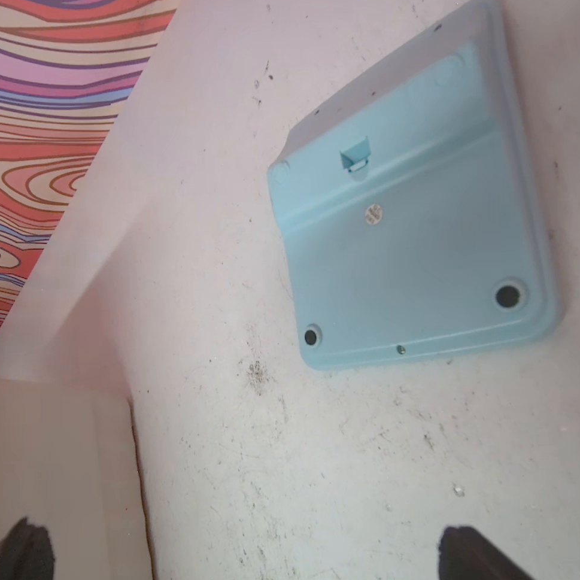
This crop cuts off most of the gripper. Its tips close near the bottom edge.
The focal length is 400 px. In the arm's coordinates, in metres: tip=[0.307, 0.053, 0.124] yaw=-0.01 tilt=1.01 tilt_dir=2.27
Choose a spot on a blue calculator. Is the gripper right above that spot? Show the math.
Blue calculator: pixel (417, 243)
Where the gripper would land: (448, 493)
Error right in the picture ≈ 0.006 m (measured in the arm's xy plane; from this camera angle, the point appears left of the landing spot)
Error up in the picture ≈ 0.100 m
Picture right, in the arm's axes = (cos(yaw), sin(yaw)) = (cos(-0.01), sin(-0.01)) = (1.000, -0.010)
Picture up, in the arm's axes = (-sin(yaw), cos(yaw)) = (0.010, 1.000)
Move = error right * picture right + error up * picture up = 0.006 * (1.000, -0.010) + 0.100 * (0.010, 1.000) = (0.007, 0.100) m
Target = tip + move = (0.307, 0.053) + (0.007, 0.100) = (0.314, 0.153) m
Length of the move = sqrt(0.007^2 + 0.100^2) = 0.100 m
Lined up (within 0.02 m)? 0.100 >= 0.02, so no
